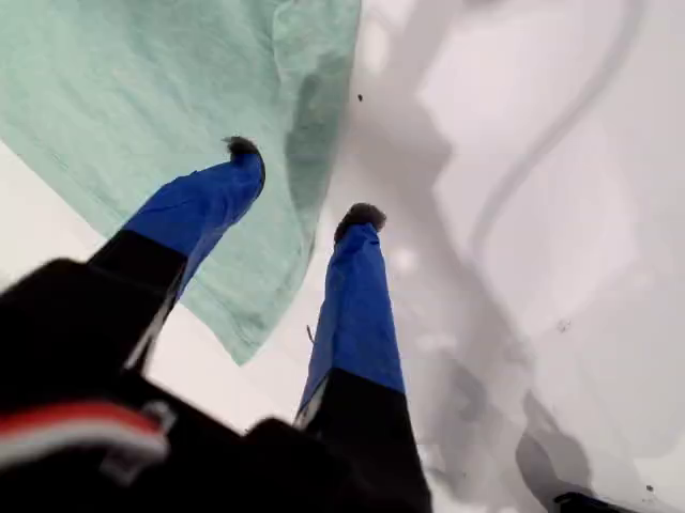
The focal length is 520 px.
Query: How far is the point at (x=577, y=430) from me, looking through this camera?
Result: Somewhere near 0.258 m.
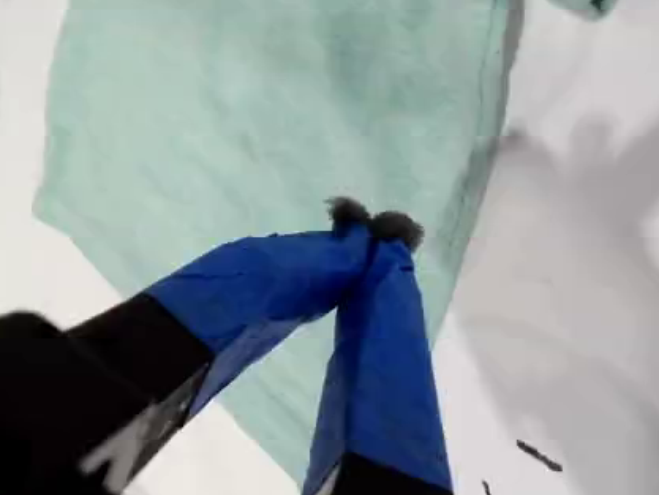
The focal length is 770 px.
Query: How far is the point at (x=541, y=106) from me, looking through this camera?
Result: Somewhere near 0.220 m.
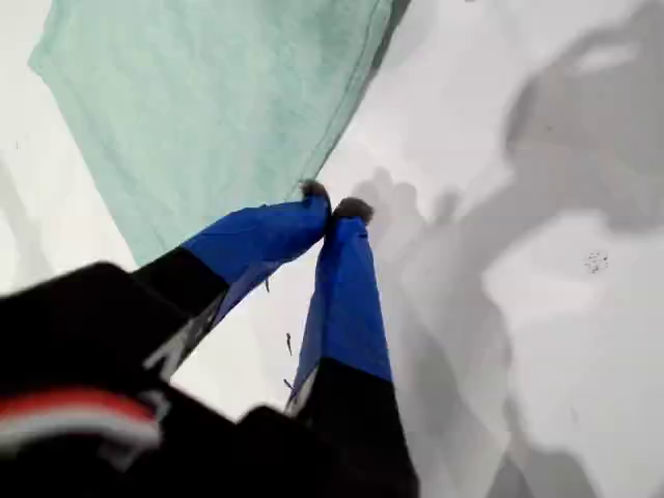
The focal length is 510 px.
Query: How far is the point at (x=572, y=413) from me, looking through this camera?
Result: Somewhere near 0.157 m.
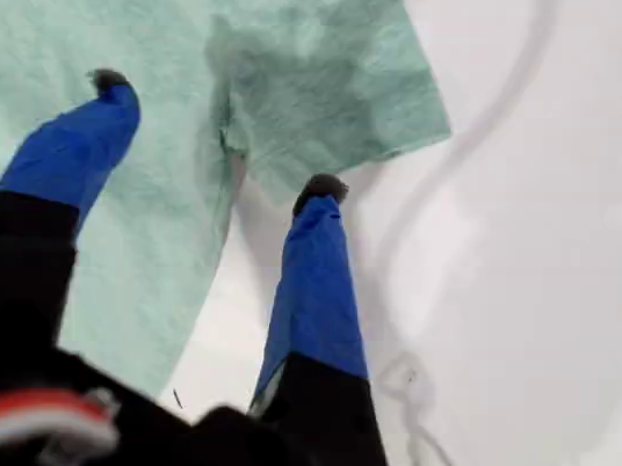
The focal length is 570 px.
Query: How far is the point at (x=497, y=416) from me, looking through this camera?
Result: Somewhere near 0.267 m.
